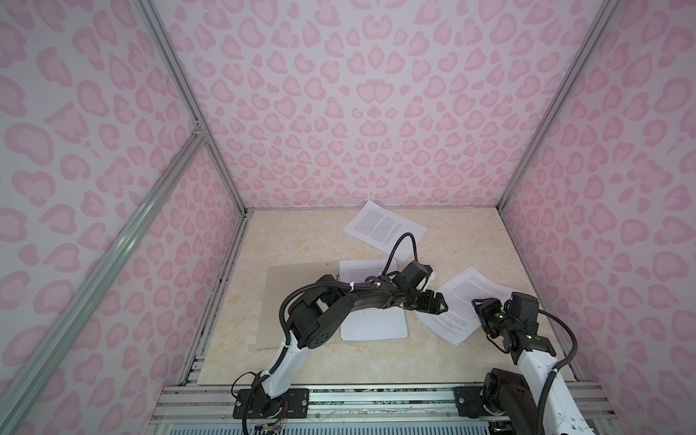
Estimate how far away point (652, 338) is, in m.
0.644
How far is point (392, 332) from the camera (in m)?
0.865
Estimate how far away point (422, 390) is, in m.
0.782
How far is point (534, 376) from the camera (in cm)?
53.1
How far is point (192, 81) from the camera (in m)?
0.852
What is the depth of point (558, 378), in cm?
51.0
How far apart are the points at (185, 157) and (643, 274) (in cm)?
128.4
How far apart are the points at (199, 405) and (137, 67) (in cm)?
92.3
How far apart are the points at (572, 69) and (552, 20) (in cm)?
16.2
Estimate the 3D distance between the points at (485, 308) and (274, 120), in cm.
91.0
